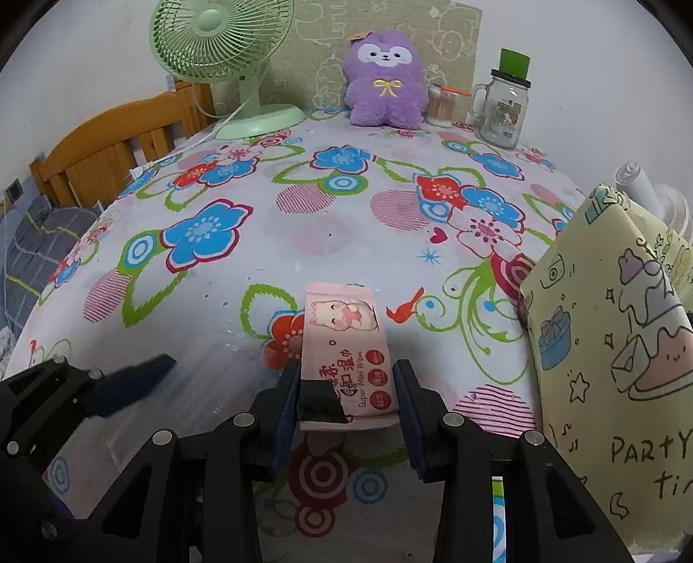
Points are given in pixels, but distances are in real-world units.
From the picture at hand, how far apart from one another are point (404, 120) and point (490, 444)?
0.451 meters

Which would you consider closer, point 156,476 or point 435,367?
point 156,476

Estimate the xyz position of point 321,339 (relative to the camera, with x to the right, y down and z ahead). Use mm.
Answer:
(-11, 26, 124)

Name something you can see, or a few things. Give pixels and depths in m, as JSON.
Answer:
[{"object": "table", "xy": [305, 223], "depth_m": 0.215}, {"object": "wipes pack", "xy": [350, 349], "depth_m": 0.120}]

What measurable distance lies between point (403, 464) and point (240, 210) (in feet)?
0.751

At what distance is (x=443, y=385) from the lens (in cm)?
12.8

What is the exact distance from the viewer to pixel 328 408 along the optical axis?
97 mm

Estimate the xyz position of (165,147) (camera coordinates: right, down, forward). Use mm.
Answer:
(-455, -347, 530)

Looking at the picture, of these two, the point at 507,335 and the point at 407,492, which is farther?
the point at 507,335

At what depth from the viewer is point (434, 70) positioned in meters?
0.418

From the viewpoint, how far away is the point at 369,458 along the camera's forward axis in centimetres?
10.5

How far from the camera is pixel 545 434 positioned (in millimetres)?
97

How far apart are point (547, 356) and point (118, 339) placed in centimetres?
26.6

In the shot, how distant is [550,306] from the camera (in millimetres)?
118

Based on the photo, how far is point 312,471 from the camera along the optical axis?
10.1 cm

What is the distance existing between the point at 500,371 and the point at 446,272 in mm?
76

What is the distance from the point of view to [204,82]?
0.298m

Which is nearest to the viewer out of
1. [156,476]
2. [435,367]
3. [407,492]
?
[156,476]
